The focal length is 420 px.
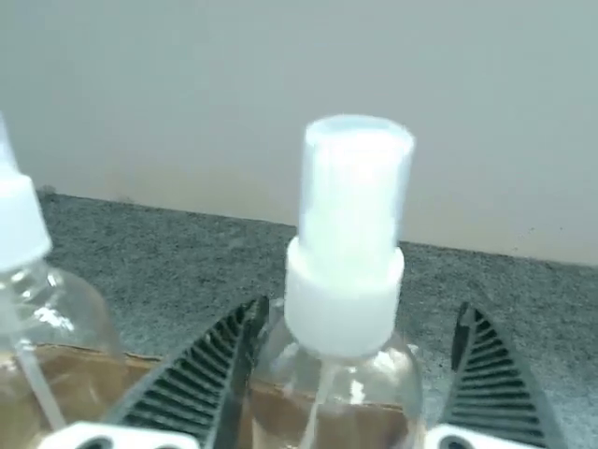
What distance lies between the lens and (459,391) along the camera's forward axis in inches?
3.41

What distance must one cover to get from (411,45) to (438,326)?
15.4 centimetres

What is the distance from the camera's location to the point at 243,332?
10.4 cm

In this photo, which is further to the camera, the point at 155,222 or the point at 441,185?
the point at 155,222

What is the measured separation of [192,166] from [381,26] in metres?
0.151

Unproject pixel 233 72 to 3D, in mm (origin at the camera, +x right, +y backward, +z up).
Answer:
(-46, -253, 92)

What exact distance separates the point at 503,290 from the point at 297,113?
0.167 m

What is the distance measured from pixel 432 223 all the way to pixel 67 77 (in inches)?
10.12

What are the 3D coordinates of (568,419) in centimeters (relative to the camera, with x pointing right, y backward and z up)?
(11.6, -18.8, -8.7)

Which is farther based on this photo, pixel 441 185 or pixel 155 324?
pixel 441 185

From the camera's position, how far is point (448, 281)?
263 millimetres

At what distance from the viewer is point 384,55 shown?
23.5cm

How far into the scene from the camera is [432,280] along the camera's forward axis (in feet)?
0.863

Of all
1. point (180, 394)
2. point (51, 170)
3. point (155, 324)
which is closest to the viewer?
point (180, 394)

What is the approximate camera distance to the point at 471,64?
0.230 m

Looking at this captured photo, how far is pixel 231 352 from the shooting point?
9.9 cm

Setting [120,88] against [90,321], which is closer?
[90,321]

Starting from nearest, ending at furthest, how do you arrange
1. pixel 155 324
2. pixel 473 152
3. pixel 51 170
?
pixel 155 324 → pixel 473 152 → pixel 51 170

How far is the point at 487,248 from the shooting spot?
28.9 cm

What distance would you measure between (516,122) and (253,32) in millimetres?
158

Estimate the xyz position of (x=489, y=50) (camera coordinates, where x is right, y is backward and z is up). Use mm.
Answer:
(95, -225, 93)

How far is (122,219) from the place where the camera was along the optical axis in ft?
0.976

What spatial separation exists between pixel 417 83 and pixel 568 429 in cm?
18.6
